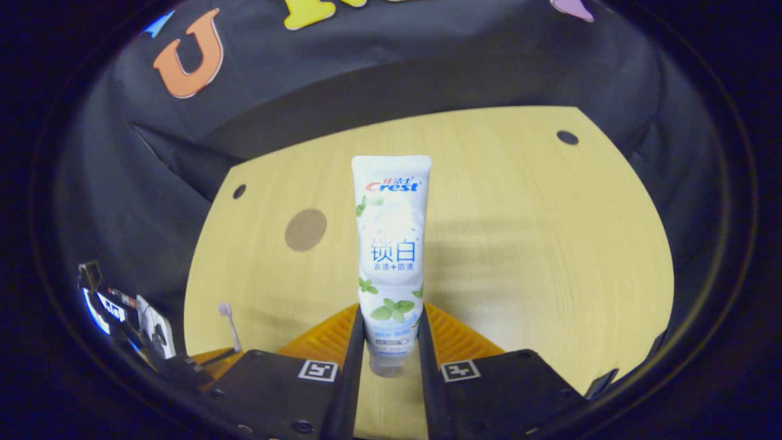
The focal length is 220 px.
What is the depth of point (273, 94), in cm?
45.3
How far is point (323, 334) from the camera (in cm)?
9.9
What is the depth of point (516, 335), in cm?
22.3
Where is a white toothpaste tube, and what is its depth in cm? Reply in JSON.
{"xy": [389, 247], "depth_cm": 11.4}
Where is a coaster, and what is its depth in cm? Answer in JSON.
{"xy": [306, 229], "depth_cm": 41.7}
